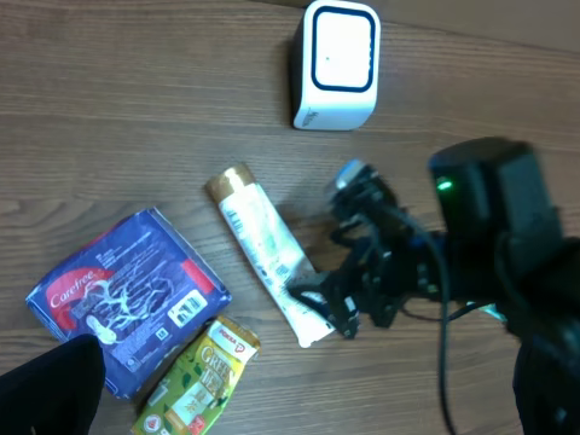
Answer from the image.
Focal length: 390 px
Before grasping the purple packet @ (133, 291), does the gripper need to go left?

Yes

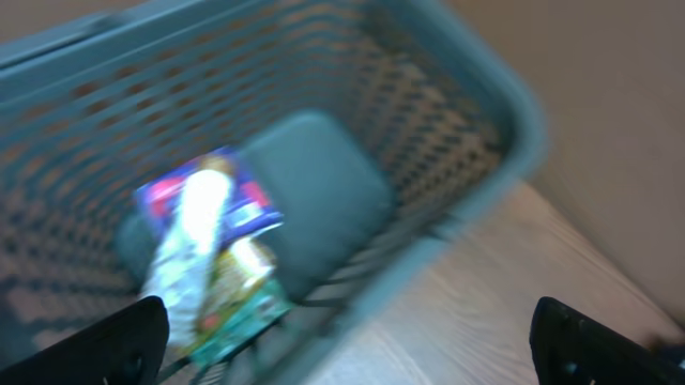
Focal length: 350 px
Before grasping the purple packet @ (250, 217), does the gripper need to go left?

Yes

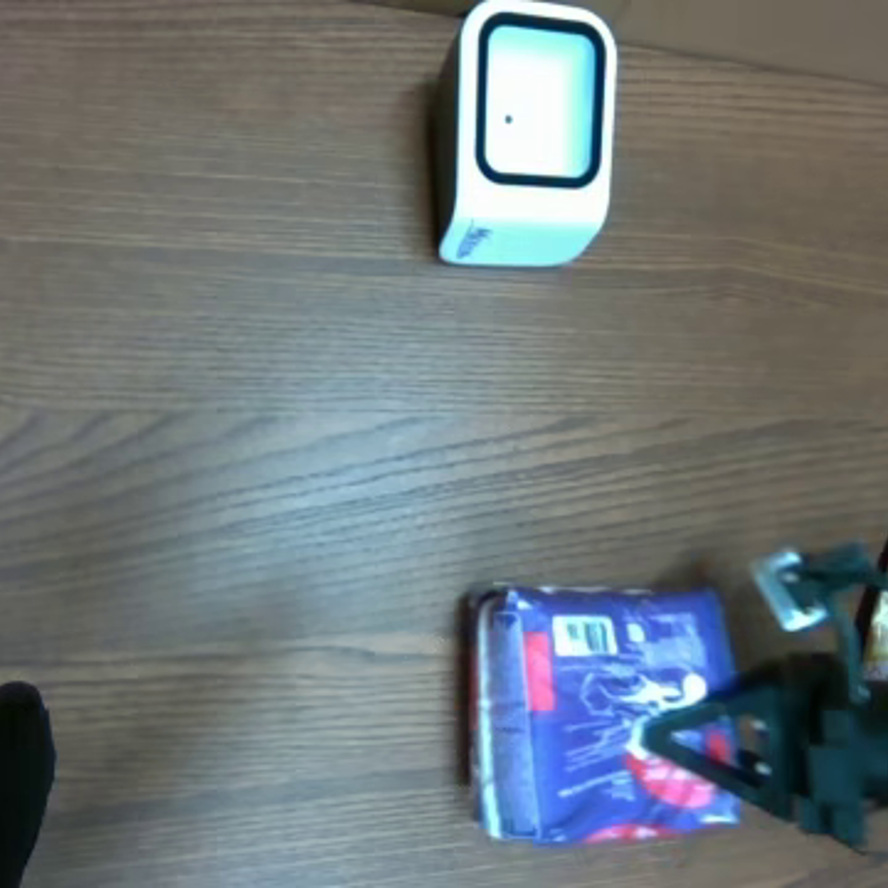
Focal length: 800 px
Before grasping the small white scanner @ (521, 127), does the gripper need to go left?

No

